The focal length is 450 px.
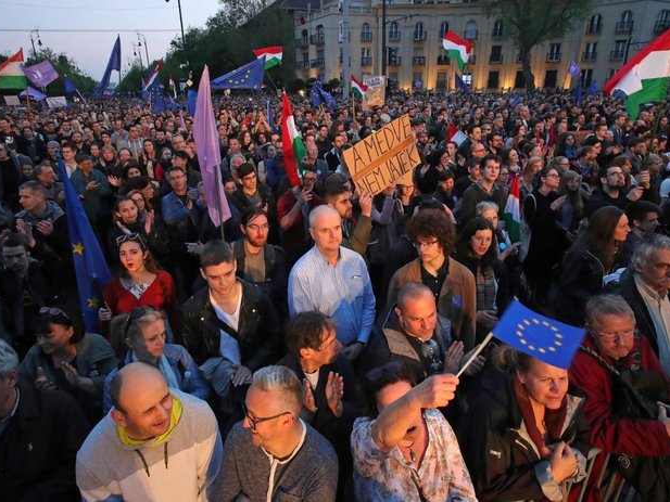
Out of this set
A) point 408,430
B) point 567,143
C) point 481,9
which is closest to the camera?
point 408,430

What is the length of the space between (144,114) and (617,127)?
658 inches

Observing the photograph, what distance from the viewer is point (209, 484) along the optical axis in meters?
2.36

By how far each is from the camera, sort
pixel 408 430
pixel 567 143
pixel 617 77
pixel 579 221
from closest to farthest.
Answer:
pixel 408 430 → pixel 579 221 → pixel 617 77 → pixel 567 143

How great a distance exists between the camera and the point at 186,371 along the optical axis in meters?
3.07

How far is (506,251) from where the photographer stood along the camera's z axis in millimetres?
4451

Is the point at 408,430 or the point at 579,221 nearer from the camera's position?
the point at 408,430

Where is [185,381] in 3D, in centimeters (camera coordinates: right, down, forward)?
(-101, 88, 302)

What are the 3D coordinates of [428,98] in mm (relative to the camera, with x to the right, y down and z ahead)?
(6996, -11461, 33427)

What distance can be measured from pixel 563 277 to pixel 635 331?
1319mm

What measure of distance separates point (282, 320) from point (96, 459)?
2387 mm

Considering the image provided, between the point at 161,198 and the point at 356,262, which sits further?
the point at 161,198

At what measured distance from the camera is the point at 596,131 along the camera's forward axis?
395 inches

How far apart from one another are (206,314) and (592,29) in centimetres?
7197

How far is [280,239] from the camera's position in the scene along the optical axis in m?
5.28

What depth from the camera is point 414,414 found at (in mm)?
1734

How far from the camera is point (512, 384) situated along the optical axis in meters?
2.19

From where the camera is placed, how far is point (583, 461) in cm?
221

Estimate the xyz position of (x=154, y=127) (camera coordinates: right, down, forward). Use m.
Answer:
(-5.83, -4.00, 14.45)

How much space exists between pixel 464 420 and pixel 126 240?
9.55ft

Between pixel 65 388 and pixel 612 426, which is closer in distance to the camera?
pixel 612 426

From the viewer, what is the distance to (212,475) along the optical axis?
2382mm

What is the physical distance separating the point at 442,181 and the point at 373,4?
65236mm
